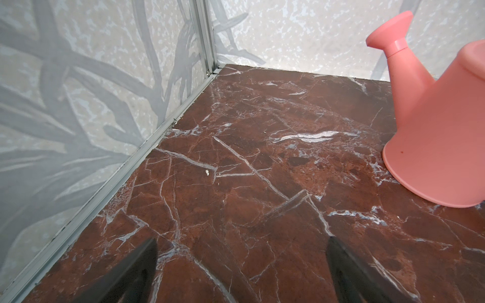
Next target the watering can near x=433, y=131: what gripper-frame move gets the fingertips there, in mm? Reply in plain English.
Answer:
Estimate: 176 mm to the right, 33 mm up and 84 mm forward.
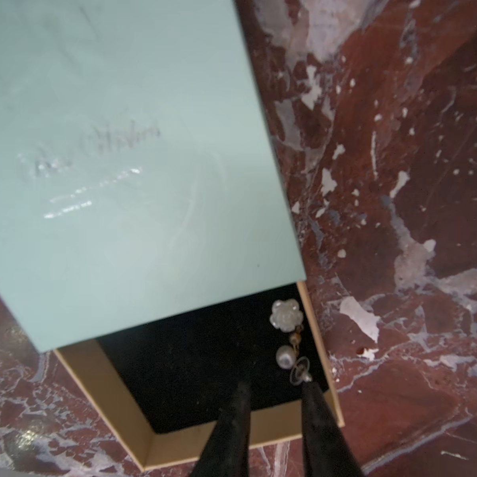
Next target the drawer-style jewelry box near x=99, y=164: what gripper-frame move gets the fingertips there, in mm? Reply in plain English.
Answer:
Estimate: 46 mm to the left, 73 mm up and 7 mm forward.
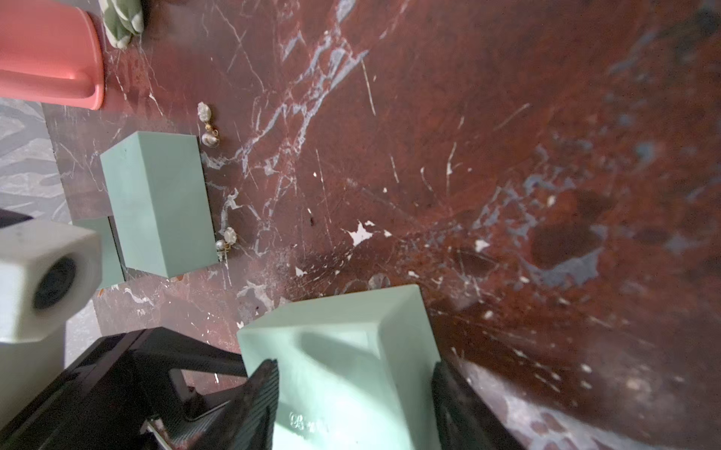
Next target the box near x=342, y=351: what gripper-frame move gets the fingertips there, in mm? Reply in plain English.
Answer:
Estimate: 4 mm to the left, 10 mm up and 1 mm back.
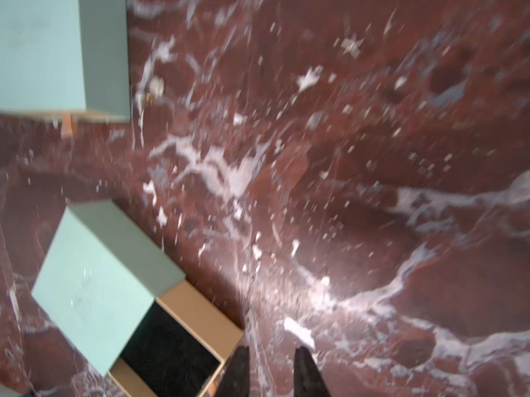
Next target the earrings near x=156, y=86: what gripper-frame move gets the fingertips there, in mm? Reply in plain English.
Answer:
Estimate: 83 mm to the left, 86 mm up and 134 mm forward.
